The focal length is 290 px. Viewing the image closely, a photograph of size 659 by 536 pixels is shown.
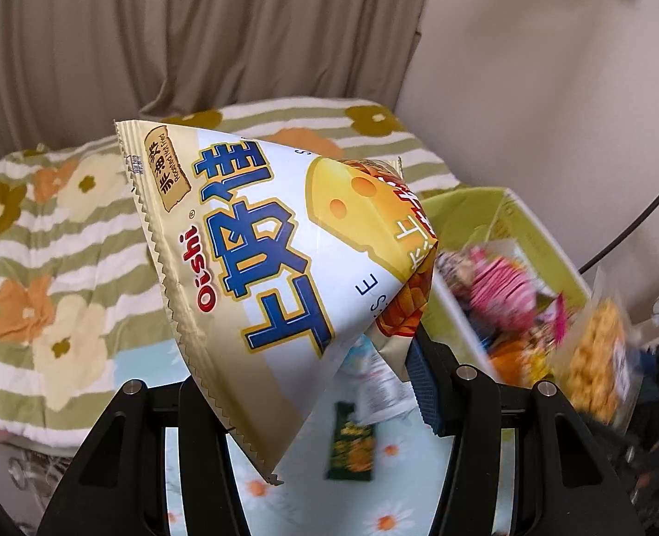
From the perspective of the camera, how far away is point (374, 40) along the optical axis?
3.259ft

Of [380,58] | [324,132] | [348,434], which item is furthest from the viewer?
[380,58]

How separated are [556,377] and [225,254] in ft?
1.379

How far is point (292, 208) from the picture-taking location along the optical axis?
73mm

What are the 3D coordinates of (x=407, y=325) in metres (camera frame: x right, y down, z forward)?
(0.025, 0.019, 0.090)

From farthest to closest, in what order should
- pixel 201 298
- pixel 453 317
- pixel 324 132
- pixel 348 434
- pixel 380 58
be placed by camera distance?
pixel 380 58
pixel 324 132
pixel 348 434
pixel 453 317
pixel 201 298

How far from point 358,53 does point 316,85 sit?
0.266 meters

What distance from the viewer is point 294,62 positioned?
1.015 m

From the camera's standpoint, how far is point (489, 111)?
0.809m

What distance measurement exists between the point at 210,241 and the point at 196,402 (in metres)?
0.043

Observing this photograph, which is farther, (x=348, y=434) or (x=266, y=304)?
(x=348, y=434)

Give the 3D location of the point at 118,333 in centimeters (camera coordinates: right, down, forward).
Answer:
(-42.2, 13.9, 44.7)

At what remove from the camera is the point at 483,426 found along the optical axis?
0.055m

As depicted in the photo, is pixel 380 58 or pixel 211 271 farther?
pixel 380 58

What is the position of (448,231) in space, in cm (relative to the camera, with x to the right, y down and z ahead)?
(18.8, -5.6, 42.2)

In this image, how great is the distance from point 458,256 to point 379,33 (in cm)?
121.5

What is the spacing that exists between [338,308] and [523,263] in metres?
0.444

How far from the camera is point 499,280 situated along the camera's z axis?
258 mm

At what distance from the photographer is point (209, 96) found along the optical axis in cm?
101.3

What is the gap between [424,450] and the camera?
0.288 metres

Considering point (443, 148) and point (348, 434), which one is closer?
point (348, 434)

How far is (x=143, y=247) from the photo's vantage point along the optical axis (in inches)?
22.87
